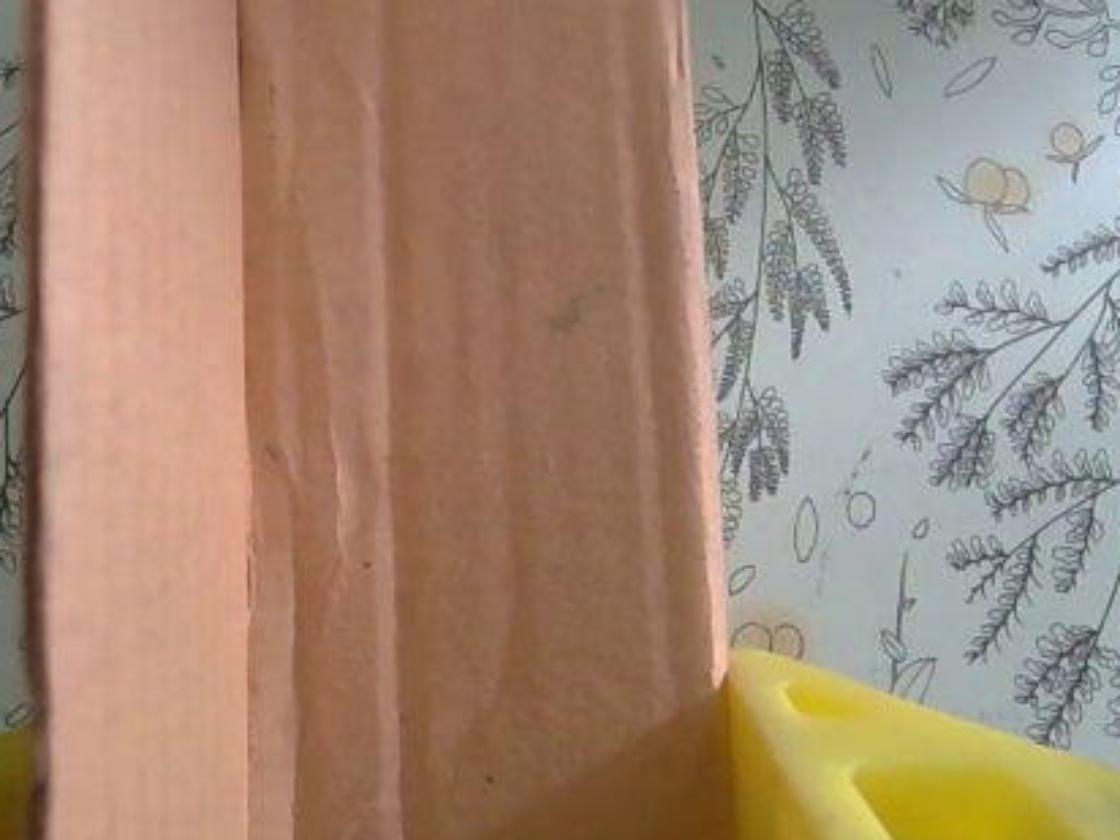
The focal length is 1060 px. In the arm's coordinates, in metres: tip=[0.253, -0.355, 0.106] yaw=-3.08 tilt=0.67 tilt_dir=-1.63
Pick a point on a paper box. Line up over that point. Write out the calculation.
Paper box: at (439, 352)
Where the gripper would land: (491, 710)
Gap right in the image ≈ -0.005 m
Gap up in the image ≈ 0.028 m
Image right, in the arm's axes = (cos(yaw), sin(yaw)) = (cos(-3.08), sin(-3.08)) = (-0.998, -0.062)
Image up, in the arm's axes = (-sin(yaw), cos(yaw)) = (0.062, -0.998)
Move = gap right × image right + gap up × image up = -0.005 × (-0.998, -0.062) + 0.028 × (0.062, -0.998) = (0.007, -0.028) m
New position = tip + move = (0.253, -0.355) + (0.007, -0.028) = (0.260, -0.383) m
Distance to move = √(0.007² + (-0.028)²) = 0.029 m
Lined up before the move (within 0.02 m)? 0.029 ≥ 0.02, so no
